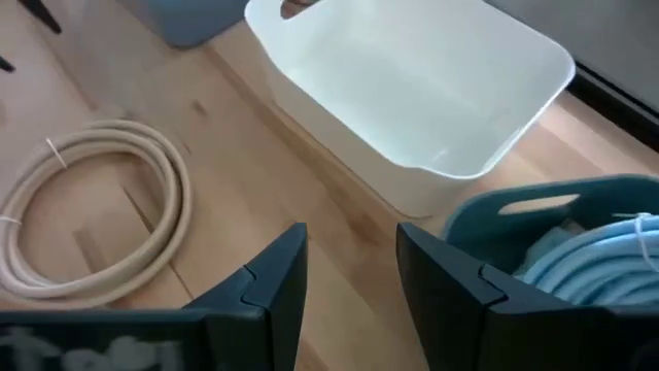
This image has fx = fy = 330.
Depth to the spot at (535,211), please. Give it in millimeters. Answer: 200mm
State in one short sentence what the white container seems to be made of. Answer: The white container seems to be made of plastic.
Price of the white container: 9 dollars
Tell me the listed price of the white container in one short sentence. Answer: The white container is listed at 9 dollars.
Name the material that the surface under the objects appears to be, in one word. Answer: Wood
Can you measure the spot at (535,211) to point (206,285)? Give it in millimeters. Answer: 214mm
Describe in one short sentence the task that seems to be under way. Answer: The robot seems to be sorting coiled tubes or cables into bins.
